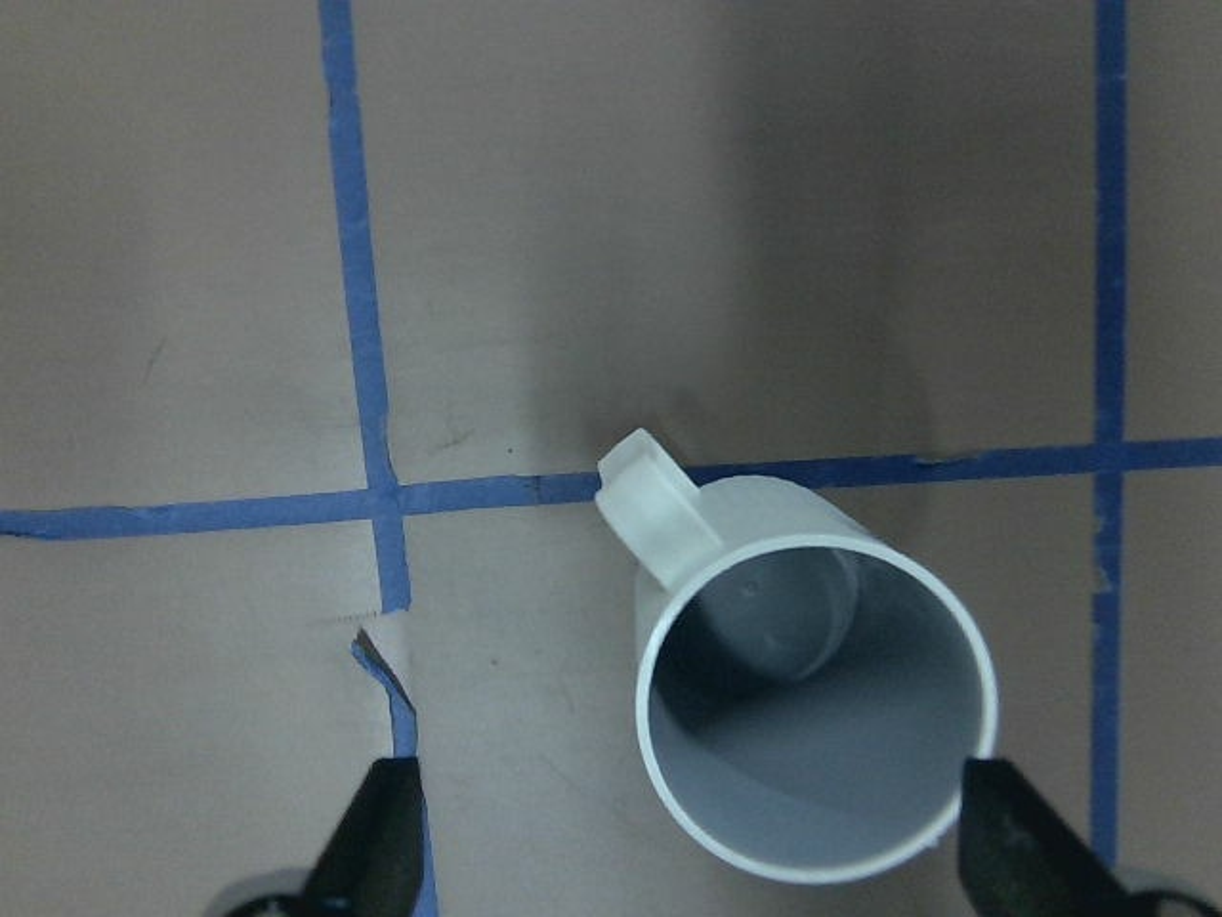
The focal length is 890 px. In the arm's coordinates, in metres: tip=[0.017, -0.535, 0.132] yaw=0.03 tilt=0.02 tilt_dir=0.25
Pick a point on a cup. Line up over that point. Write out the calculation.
Cup: pixel (816, 686)
Where the gripper would land: (668, 691)
Gap right in the image ~ 0.053 m
Gap up in the image ~ -0.032 m
Image right, in the arm's axes = (cos(yaw), sin(yaw)) = (cos(0.03), sin(0.03)) = (1.000, 0.030)
Image up, in the arm's axes = (-sin(yaw), cos(yaw)) = (-0.030, 1.000)
Move = gap right * image right + gap up * image up = 0.053 * (1.000, 0.030) + (-0.032) * (-0.030, 1.000) = (0.054, -0.030) m
New position = tip + move = (0.017, -0.535) + (0.054, -0.030) = (0.071, -0.565) m
Length of the move = sqrt(0.054**2 + (-0.030)**2) = 0.062 m
Lined up already (within 0.02 m)? 0.062 >= 0.02, so no
